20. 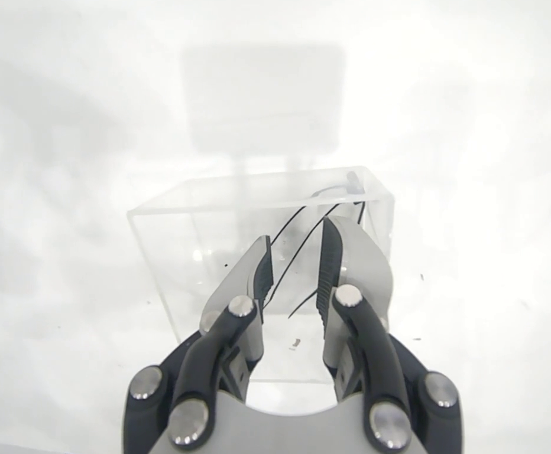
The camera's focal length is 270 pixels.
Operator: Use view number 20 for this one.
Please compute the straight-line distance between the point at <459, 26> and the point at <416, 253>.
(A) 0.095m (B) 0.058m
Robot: A
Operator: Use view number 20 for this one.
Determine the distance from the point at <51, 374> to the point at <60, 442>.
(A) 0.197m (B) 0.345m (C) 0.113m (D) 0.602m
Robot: C
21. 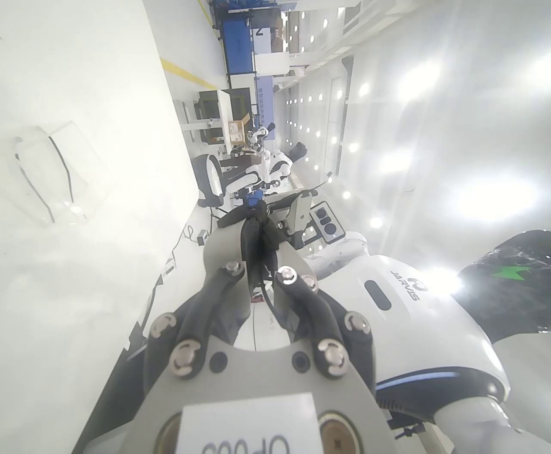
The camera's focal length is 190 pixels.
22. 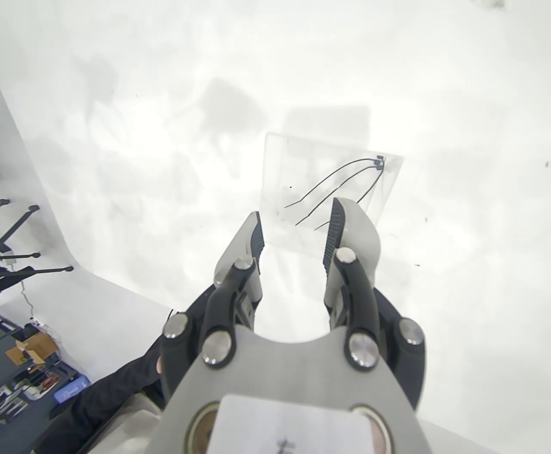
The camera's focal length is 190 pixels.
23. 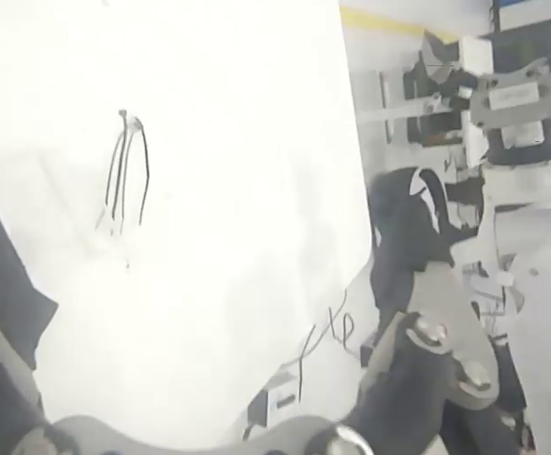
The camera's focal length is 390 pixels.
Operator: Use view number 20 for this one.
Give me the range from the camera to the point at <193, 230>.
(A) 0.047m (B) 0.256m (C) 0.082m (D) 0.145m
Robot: D
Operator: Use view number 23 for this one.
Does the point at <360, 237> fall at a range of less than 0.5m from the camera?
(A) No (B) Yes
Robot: A
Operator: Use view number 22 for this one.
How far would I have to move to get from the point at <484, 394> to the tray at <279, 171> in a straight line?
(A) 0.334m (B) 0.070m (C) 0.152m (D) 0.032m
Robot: A
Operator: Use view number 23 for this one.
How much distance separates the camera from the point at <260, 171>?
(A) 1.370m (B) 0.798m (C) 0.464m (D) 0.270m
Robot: C
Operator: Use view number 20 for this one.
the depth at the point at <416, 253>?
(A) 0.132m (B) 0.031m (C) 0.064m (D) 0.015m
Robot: A
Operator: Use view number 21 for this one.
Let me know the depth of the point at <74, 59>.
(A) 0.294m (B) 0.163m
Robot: A
